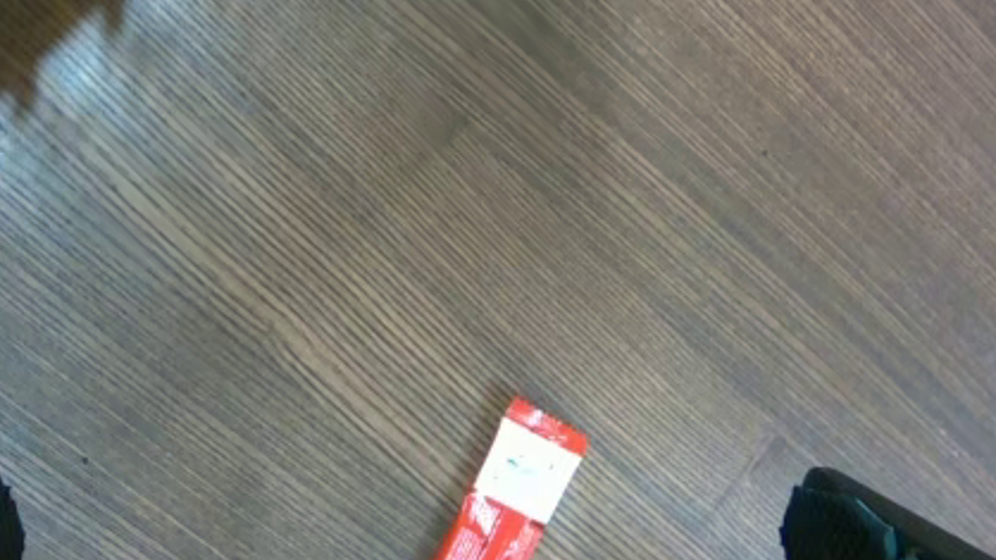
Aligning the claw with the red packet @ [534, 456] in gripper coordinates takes 4 cm to the right and 11 cm down.
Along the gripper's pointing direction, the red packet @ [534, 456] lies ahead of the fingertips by 13 cm.
